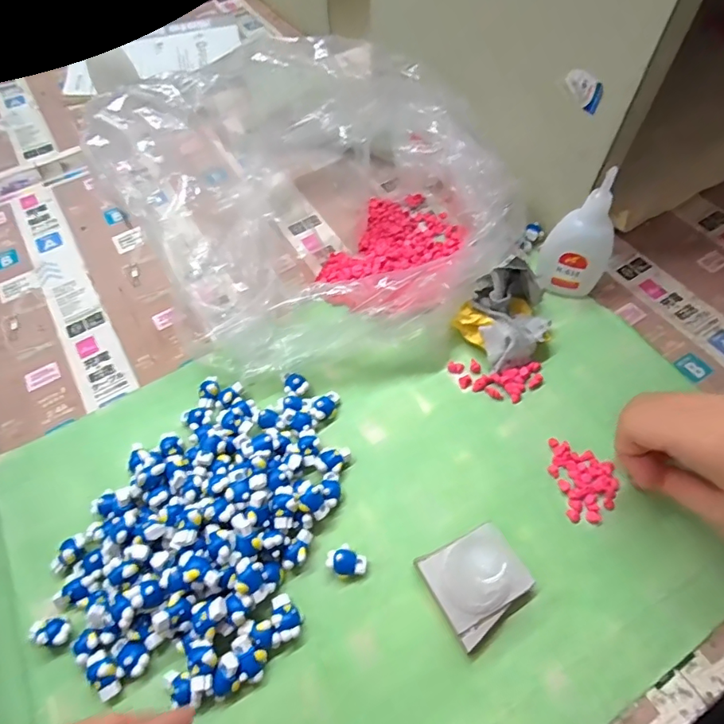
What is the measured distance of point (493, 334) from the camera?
0.334 metres

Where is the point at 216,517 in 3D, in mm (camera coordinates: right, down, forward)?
(-79, 84, 267)

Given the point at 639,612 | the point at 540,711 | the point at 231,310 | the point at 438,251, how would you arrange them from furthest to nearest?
the point at 438,251 > the point at 231,310 > the point at 639,612 > the point at 540,711

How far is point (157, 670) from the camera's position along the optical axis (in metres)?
0.254

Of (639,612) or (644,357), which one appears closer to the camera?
(639,612)

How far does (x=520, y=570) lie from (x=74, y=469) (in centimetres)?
27.3

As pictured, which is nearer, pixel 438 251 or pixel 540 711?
pixel 540 711

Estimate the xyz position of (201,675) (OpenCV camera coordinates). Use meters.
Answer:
(-0.077, 0.151, 0.237)

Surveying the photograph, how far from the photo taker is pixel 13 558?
0.284 metres

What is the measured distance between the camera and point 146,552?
260 mm

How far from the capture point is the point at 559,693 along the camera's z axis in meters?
0.240

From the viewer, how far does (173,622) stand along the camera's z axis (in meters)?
0.244

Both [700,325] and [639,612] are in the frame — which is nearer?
[639,612]

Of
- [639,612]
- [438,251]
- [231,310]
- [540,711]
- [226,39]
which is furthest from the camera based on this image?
[226,39]

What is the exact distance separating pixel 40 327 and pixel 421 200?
32.1 cm

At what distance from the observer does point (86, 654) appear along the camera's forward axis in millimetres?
249

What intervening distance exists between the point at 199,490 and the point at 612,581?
0.764ft

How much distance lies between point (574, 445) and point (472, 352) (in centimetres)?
9.0

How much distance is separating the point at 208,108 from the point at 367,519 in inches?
18.02

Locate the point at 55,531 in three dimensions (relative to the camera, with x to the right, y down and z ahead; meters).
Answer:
(-0.181, 0.100, 0.291)

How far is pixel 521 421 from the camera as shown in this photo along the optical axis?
1.053 ft

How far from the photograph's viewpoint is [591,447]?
0.307 metres

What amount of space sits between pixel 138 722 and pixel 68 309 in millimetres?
298
